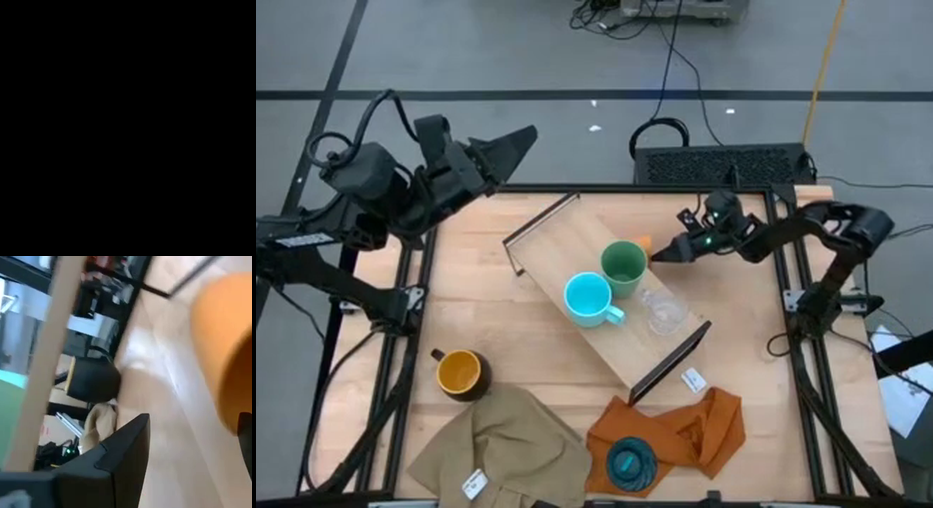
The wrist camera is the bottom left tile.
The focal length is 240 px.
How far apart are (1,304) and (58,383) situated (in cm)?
487.9

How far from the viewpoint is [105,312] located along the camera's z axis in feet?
2.09

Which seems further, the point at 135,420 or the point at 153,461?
the point at 153,461

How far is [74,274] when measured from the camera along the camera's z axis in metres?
0.15

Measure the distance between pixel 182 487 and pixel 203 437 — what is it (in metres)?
0.06

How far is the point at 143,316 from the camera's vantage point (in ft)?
1.75

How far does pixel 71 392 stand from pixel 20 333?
4918 millimetres

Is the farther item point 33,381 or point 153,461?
point 153,461

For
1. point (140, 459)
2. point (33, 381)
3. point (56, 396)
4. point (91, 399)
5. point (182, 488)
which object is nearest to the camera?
point (140, 459)

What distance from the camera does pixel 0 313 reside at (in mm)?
4890

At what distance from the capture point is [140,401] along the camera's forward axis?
41.4 cm

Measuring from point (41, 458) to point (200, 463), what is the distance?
2.731ft

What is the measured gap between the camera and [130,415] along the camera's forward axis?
45.0 cm

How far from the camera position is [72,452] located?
3.183ft

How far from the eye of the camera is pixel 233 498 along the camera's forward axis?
0.16 metres

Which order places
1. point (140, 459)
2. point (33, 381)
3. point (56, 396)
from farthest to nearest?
point (56, 396) → point (33, 381) → point (140, 459)

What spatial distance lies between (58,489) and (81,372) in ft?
1.65

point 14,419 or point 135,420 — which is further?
point 14,419

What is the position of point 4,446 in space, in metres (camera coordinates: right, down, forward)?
(-0.079, 0.043, 0.174)

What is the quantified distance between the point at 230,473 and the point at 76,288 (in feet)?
0.55

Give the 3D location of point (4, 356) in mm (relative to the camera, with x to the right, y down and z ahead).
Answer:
(-2202, -470, 4875)

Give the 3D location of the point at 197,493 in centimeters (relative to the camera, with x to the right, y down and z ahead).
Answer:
(6.4, 10.0, 20.5)

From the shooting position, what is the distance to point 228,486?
17.0 cm
